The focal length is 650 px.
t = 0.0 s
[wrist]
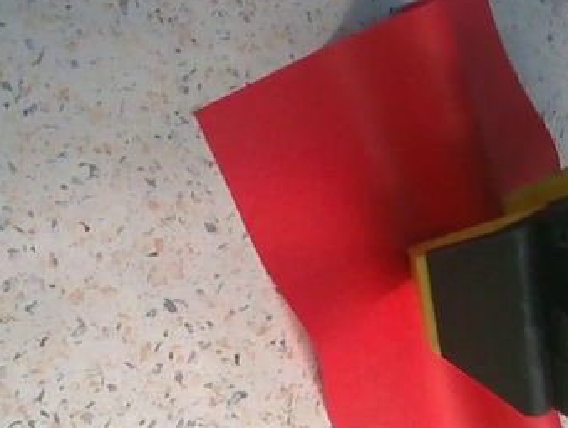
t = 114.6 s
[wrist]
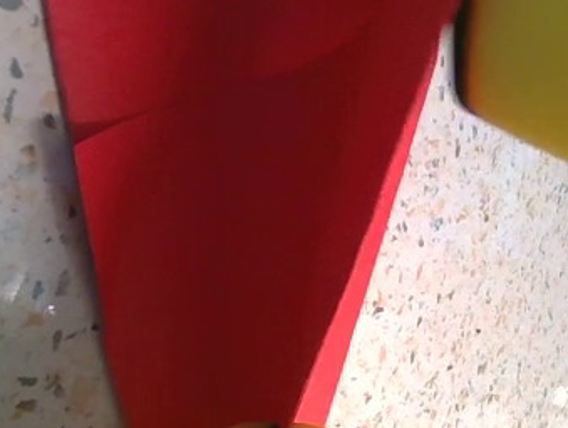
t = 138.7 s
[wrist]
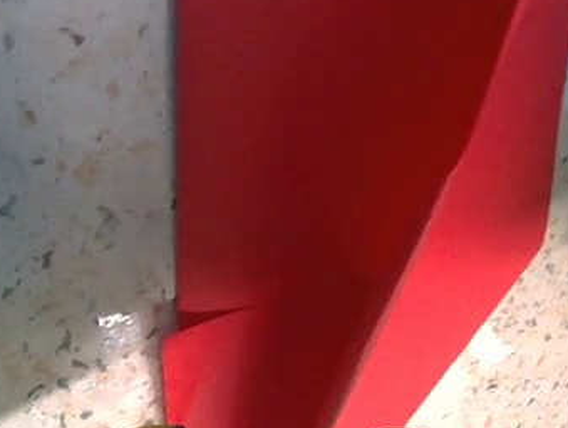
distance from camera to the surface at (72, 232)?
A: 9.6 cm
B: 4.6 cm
A: 9.6 cm
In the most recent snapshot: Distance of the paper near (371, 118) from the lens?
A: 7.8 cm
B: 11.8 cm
B: 11.8 cm
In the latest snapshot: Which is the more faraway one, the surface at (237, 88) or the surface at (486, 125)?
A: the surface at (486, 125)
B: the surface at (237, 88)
A: the surface at (486, 125)
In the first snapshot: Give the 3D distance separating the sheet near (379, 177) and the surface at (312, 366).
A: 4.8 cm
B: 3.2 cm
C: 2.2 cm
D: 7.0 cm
D: 7.0 cm
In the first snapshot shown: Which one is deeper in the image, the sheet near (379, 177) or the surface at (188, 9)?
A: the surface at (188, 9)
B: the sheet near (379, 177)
B: the sheet near (379, 177)
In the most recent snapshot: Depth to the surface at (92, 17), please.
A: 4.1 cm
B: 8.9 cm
B: 8.9 cm
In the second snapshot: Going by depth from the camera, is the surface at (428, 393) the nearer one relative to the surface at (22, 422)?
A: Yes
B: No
B: No
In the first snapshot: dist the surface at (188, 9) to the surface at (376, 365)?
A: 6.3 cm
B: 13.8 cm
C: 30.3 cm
B: 13.8 cm
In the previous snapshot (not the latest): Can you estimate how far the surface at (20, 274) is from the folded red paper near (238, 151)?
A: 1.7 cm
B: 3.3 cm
B: 3.3 cm
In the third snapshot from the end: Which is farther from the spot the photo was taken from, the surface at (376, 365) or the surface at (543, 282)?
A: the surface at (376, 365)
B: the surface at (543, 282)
A: the surface at (376, 365)
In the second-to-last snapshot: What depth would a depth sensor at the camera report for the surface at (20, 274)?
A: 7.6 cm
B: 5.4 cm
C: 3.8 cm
A: 7.6 cm
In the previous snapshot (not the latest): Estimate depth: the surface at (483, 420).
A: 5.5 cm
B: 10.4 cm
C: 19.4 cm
C: 19.4 cm
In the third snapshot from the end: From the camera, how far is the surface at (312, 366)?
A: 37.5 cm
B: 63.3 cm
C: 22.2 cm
C: 22.2 cm
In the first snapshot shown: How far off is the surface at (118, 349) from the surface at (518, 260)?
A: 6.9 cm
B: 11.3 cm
B: 11.3 cm
